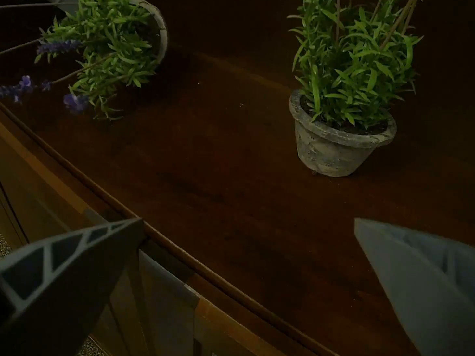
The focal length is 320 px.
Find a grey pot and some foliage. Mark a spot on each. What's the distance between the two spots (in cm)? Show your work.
Grey pot: at (328, 151), depth ≈ 27.6 cm
Foliage: at (109, 28), depth ≈ 29.6 cm
Gap across the image ≈ 23.8 cm
Depth gap = 29.6 − 27.6 = 2.0 cm
Straight-line distance = √(gap across the image² + depth gap²) = √(23.8² + 2.0²) = 23.9 cm
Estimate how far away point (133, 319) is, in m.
0.319
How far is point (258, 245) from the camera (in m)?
0.232
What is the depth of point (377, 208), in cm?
27.6
